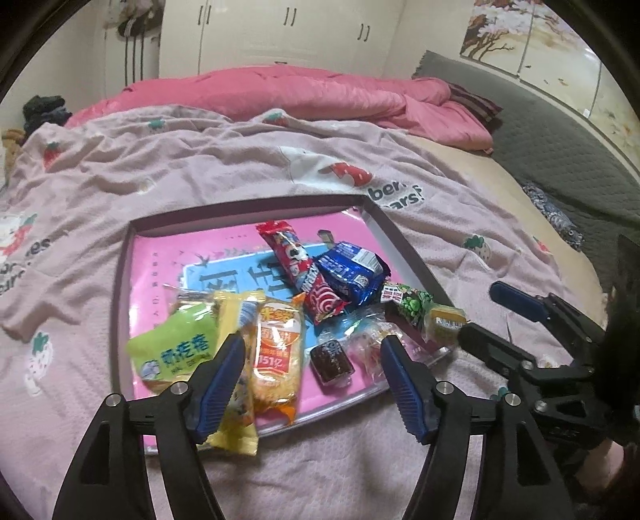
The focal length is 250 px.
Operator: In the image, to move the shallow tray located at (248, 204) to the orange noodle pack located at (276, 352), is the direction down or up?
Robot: Down.
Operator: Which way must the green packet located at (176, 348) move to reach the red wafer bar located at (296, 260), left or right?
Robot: Right.
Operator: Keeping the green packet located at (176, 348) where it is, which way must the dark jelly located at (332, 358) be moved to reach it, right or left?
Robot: Left.
